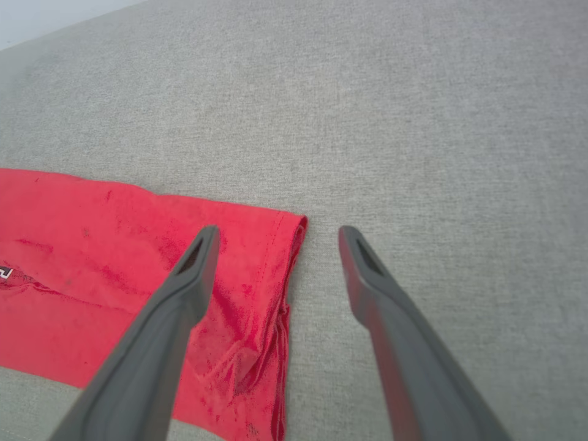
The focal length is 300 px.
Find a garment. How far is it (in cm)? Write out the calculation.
Pixel: (32, 258)
Opposite edges: (76, 385), (112, 182)
Size in the image = √((112 − 76)² + (385 − 182)²) = 206 px
Physical size ≈ 14.4 cm
Depth = focal length × physical size ÷ size in the image = 300 × 14.4 ÷ 206 = 21.0 cm
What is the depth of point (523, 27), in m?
0.211
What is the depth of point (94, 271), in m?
0.211
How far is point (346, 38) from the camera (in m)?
0.247
